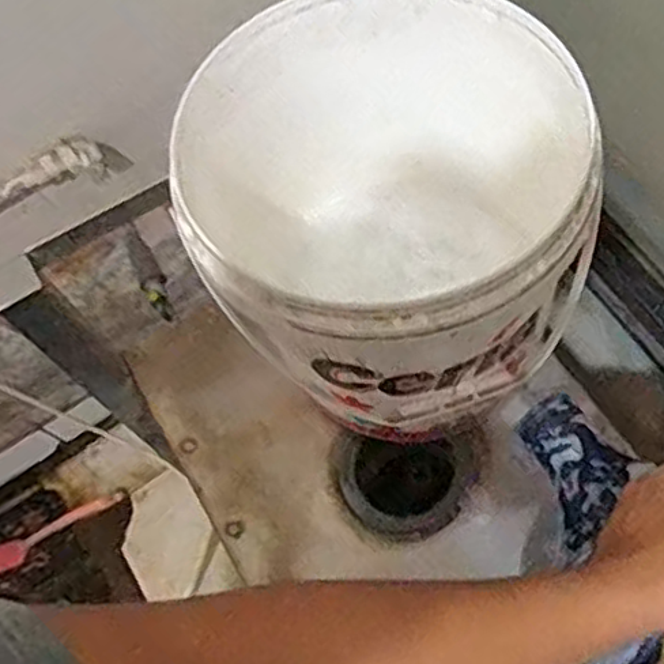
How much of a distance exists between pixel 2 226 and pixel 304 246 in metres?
0.521

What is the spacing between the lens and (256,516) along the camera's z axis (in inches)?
30.53

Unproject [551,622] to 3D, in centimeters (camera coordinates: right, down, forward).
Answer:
(11.1, 14.6, 39.7)

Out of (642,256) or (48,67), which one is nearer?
(642,256)

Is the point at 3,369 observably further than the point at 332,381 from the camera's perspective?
Yes

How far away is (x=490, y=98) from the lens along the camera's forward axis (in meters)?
0.729

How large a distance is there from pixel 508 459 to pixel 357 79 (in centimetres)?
37.6

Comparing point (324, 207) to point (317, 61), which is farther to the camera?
point (324, 207)

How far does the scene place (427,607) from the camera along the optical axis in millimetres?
400

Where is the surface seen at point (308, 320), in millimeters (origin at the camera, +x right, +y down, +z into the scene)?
(-14, -8, 529)

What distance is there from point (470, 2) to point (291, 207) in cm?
25.9

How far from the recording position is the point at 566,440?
1.966 feet

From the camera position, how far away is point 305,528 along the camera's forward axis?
2.512 feet

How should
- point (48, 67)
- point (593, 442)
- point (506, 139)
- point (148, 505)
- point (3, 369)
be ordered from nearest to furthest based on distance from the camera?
point (593, 442) → point (506, 139) → point (48, 67) → point (3, 369) → point (148, 505)

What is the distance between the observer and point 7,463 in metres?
1.521

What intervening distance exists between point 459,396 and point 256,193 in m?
0.275

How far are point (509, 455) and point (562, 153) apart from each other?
0.296 metres

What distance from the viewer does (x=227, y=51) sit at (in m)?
0.635

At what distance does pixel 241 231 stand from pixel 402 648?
1.594 feet

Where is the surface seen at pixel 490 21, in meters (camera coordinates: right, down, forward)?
(0.132, -0.259, 0.644)

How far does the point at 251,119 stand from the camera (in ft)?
2.300

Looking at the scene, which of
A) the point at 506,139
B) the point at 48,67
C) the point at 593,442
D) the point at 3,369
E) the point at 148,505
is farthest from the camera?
the point at 148,505

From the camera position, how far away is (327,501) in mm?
773
